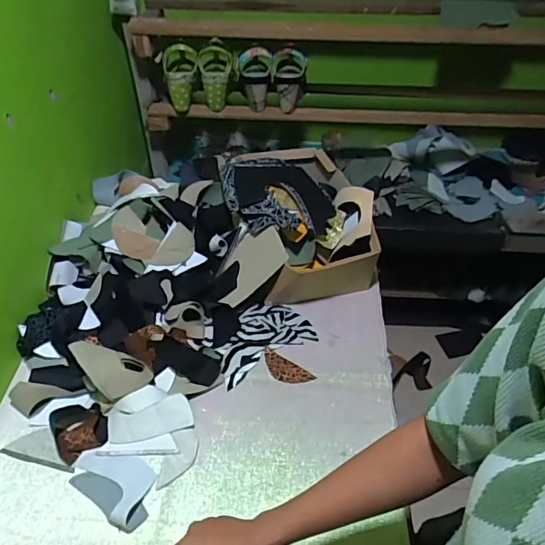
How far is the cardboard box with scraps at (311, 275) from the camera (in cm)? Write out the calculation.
Opposite edges: (298, 148), (326, 298)
Physical size ≈ 30.0 cm
Size in pixels = sqrt((326 - 298)^2 + (298 - 148)^2) = 153 px
Focal length ≈ 470 px
Depth = focal length * physical size / size in pixels = 470 * 30.0 / 153 = 92.2 cm
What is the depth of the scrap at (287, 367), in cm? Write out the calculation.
Opposite edges: (266, 350), (314, 380)
Physical size ≈ 9.4 cm
Size in pixels = sqrt((314 - 266)^2 + (380 - 350)^2) = 57 px
Depth = focal length * physical size / size in pixels = 470 * 9.4 / 57 = 77.5 cm
